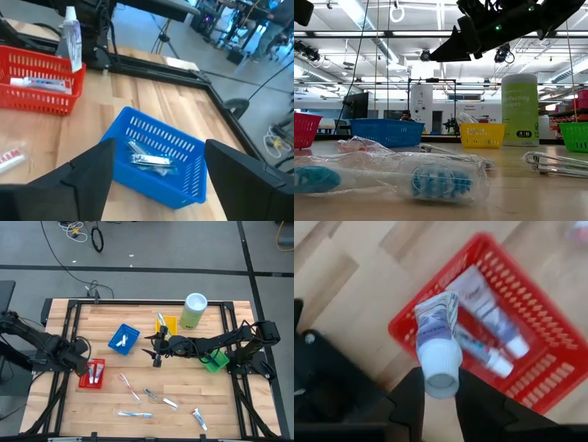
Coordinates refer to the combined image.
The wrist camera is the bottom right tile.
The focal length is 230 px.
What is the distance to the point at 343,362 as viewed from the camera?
8.78 inches

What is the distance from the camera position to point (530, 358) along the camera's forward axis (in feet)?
0.842

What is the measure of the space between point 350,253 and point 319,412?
0.158 m

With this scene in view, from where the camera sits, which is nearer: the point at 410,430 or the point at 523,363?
the point at 410,430

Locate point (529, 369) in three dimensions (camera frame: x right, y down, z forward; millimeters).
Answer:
(93, 41, 255)

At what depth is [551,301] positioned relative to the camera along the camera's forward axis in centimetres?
25.8

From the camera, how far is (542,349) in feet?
0.836

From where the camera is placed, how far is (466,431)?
87 mm

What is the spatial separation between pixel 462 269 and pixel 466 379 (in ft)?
0.515

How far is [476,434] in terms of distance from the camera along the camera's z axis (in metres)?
0.076

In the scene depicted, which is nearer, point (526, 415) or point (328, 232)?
point (526, 415)

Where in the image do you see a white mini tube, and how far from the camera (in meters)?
(437,338), 0.112 meters

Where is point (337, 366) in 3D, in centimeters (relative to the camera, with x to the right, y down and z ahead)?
(-10.4, 3.5, 22.3)

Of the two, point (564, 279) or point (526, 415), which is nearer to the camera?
point (526, 415)

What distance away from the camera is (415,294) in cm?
24.4

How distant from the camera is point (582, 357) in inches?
8.46

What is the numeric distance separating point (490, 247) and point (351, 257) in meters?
0.138

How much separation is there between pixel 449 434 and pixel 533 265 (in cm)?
20.6
